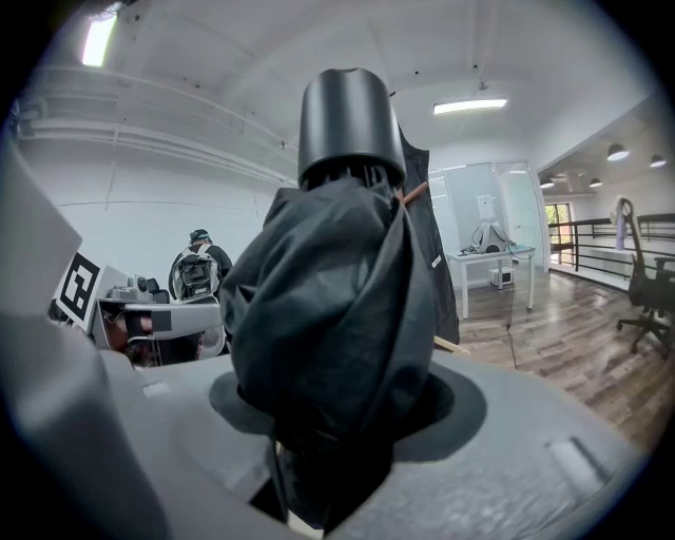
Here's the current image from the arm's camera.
the depth at point (456, 167)? (in metres) A rough figure will do. Return JSON.

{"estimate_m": 2.5}

the depth at point (469, 171)? (in metres) A rough figure will do. Return JSON.

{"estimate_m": 2.4}

the depth at point (444, 231)? (in metres) A rough figure will do. Return JSON.

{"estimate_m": 2.9}

the depth at point (449, 330)? (in metres) A rough figure will do. Return JSON.

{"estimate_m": 0.5}

the depth at point (277, 129)? (in metres) A rough figure will do. Return JSON.

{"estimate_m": 2.5}

